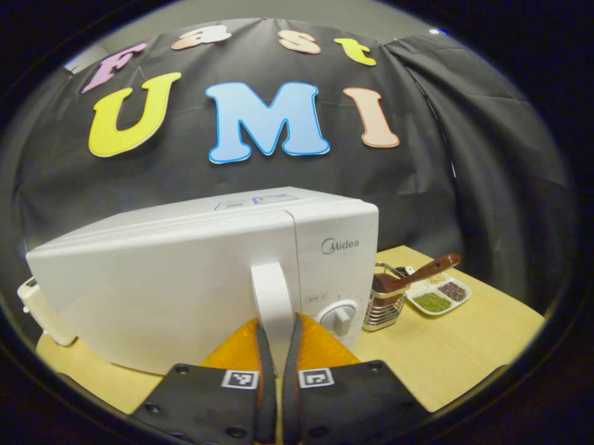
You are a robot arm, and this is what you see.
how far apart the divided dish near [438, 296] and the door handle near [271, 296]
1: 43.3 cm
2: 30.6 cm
1

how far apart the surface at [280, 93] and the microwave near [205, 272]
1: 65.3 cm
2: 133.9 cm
1

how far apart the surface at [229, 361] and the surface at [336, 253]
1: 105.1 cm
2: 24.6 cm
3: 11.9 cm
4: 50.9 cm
3

